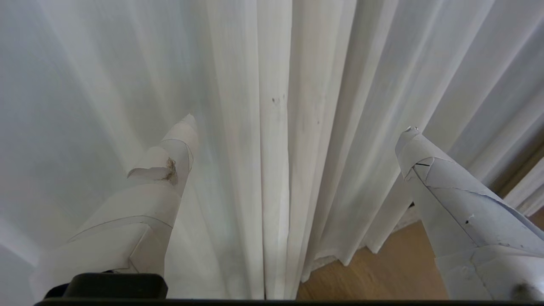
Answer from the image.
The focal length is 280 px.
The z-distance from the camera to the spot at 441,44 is 541 mm.
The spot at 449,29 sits 521 mm from the camera.
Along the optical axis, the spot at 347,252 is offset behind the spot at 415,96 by 568 mm.
